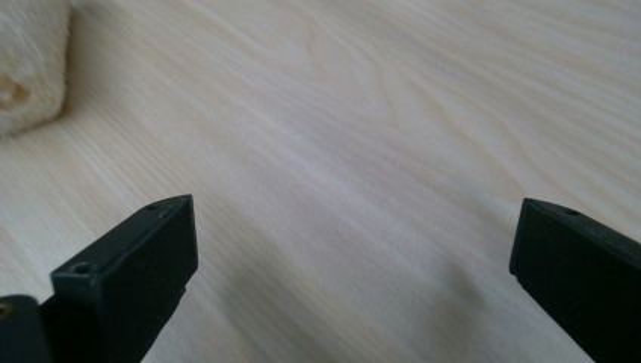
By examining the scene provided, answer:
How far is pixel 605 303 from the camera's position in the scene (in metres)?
0.06

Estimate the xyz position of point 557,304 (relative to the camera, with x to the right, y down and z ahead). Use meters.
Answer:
(0.054, 0.028, 0.074)

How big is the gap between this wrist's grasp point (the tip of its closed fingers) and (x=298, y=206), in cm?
1.8

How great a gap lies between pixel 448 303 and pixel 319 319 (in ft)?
0.14

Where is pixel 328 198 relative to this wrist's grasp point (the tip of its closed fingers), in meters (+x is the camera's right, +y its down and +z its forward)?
(-0.005, -0.002, 0.009)

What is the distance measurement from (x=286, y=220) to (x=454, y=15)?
5.39 inches

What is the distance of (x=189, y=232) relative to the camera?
0.271ft

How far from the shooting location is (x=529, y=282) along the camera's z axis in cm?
8.1

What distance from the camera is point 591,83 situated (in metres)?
0.15

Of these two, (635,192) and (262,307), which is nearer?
(262,307)

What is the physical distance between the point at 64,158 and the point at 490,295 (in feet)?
0.54

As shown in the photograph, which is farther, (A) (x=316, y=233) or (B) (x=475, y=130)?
(B) (x=475, y=130)

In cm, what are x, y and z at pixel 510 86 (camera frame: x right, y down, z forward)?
(8.6, -4.3, 14.6)

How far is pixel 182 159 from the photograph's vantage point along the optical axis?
0.417 ft

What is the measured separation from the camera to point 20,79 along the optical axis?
0.363 feet

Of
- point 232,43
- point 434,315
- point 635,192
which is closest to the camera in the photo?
point 434,315

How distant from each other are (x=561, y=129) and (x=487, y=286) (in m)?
0.08

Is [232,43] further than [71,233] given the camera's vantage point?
Yes

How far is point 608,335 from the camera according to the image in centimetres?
6.3

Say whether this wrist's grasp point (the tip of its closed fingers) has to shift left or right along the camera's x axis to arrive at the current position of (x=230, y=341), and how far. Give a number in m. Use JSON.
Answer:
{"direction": "left", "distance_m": 0.036}

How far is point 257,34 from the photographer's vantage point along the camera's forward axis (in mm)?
158

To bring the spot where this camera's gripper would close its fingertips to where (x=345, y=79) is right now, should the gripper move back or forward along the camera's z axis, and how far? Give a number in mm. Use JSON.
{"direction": "forward", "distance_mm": 34}

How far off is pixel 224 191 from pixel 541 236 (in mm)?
99

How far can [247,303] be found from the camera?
10.5cm

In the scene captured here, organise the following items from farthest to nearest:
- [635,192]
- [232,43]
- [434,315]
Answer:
[232,43]
[635,192]
[434,315]

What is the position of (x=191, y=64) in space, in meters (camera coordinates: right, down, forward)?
(-0.058, -0.054, 0.149)

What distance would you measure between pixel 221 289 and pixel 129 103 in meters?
0.09
